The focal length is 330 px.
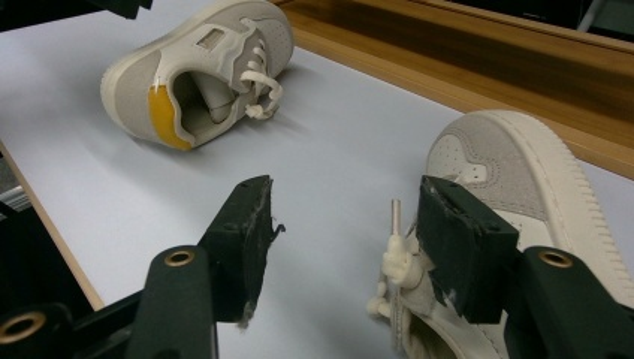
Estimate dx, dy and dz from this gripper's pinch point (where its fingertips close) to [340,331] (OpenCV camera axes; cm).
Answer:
(0.2, 6.2, 3.4)

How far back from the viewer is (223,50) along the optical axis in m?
0.220

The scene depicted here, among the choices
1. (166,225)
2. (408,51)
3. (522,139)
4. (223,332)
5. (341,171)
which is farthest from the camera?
(408,51)

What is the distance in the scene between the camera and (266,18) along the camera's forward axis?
10.02 inches

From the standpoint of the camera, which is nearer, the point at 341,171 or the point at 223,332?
the point at 223,332

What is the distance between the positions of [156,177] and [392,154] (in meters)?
0.164

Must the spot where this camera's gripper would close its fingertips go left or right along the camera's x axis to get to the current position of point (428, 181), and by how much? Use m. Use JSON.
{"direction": "right", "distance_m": 0.024}

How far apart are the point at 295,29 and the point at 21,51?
31.0 cm

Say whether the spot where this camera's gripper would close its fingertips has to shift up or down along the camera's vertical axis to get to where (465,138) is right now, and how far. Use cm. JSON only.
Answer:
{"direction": "up", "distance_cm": 2.5}

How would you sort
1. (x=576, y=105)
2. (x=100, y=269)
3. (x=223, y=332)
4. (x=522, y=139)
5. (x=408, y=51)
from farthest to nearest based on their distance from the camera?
(x=408, y=51), (x=576, y=105), (x=100, y=269), (x=223, y=332), (x=522, y=139)

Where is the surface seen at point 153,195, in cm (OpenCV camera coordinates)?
(-10.5, 1.0, 20.8)

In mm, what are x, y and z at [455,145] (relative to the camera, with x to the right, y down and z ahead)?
(65, -16, 152)

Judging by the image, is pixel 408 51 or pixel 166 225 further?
pixel 408 51

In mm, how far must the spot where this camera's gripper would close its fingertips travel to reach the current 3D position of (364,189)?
99

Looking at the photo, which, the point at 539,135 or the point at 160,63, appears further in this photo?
the point at 160,63

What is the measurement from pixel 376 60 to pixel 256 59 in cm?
13.3

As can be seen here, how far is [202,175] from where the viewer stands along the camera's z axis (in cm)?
22.0

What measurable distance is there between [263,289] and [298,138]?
0.399ft

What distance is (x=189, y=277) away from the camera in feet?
0.199

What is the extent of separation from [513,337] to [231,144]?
0.213 metres

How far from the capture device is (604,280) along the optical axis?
3.67 inches

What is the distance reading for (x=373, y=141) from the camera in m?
0.243

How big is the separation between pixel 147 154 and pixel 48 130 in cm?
9.7

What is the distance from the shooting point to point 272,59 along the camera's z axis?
0.869 ft

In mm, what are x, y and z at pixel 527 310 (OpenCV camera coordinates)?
(42, 26, 64)

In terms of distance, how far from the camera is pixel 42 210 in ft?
0.663

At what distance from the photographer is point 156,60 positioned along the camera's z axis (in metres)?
0.205
